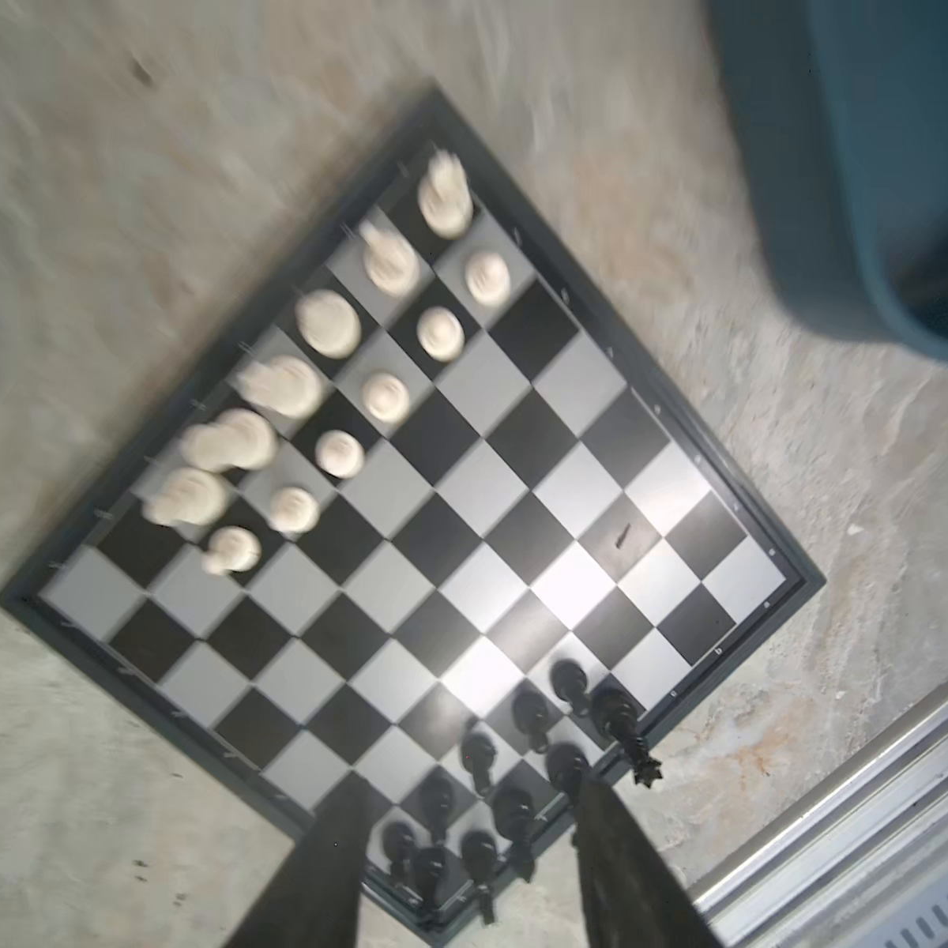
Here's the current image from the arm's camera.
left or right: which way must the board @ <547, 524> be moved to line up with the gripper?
left
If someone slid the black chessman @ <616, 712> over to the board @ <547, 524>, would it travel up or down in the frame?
up
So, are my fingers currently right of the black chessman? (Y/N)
N
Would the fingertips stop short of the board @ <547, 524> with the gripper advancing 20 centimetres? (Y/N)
N
